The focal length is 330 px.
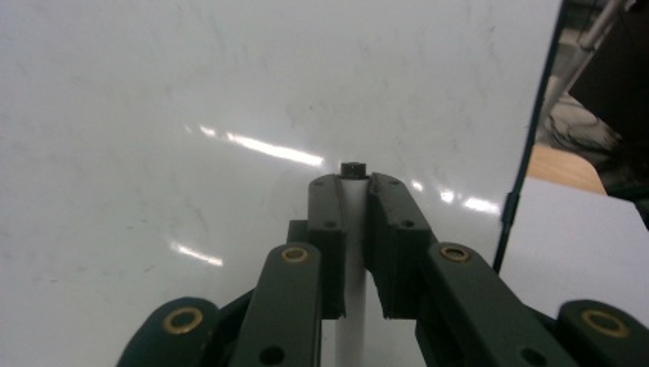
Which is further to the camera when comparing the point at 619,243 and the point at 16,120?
the point at 619,243

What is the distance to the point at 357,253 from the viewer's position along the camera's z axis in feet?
0.353

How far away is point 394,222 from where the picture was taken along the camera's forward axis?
79mm

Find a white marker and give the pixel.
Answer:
(349, 222)

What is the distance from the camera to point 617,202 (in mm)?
324

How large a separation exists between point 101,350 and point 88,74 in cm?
12.8

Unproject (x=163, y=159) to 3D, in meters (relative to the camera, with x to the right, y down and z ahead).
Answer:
(-0.073, -0.011, 0.150)

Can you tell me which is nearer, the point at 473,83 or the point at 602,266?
the point at 473,83

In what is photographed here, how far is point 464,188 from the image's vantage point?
0.437 ft

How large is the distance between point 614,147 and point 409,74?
1767 millimetres

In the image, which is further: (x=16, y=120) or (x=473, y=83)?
(x=16, y=120)

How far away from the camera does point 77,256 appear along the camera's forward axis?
0.150 meters

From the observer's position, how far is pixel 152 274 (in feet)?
0.475

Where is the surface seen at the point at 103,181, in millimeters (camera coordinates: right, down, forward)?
(-102, -1, 153)

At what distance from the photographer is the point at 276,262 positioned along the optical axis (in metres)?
0.069

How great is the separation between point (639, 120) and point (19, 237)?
1.696 m

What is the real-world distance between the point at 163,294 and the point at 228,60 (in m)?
0.108

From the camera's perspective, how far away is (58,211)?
0.505ft
